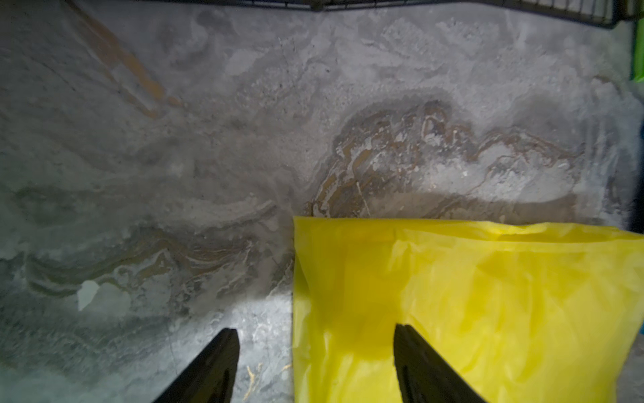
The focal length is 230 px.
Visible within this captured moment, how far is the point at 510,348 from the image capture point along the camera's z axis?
14.1 centimetres

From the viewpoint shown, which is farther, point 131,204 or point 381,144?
point 381,144

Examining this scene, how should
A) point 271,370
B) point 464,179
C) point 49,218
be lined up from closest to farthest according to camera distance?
1. point 49,218
2. point 271,370
3. point 464,179

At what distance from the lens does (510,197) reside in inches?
6.11

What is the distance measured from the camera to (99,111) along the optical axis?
3.57 inches

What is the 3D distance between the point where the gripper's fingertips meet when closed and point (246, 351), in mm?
47

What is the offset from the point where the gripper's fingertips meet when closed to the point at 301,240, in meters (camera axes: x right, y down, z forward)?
(-0.008, -0.034, 0.020)

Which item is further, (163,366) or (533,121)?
(533,121)

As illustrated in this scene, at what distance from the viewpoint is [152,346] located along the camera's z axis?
10.5cm

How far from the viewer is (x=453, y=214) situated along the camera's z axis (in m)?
0.144

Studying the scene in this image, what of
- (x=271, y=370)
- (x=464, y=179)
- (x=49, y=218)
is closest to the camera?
(x=49, y=218)

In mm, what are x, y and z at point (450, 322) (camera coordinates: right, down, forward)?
(78, 63, 131)

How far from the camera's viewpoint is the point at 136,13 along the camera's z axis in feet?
0.295

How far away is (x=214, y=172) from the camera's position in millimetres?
104

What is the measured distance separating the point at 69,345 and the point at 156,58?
0.120 meters

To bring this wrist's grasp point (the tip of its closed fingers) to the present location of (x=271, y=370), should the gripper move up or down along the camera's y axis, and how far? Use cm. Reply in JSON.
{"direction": "down", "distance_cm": 3.3}

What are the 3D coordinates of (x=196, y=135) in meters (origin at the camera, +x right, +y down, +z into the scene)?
(-0.054, -0.030, 0.101)

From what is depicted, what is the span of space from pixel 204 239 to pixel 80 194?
50 millimetres

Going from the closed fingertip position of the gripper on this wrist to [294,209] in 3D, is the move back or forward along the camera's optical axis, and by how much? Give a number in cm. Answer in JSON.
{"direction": "forward", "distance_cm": 2.1}

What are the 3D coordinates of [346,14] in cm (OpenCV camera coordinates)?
(1.5, -8.9, 11.2)

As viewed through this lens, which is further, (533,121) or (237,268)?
(533,121)

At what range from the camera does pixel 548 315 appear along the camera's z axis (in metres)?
0.143

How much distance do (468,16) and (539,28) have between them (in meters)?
0.058

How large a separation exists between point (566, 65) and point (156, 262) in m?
0.275

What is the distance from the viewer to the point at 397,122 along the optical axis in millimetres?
126

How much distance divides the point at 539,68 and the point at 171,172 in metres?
0.229

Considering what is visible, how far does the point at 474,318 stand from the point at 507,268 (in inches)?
1.39
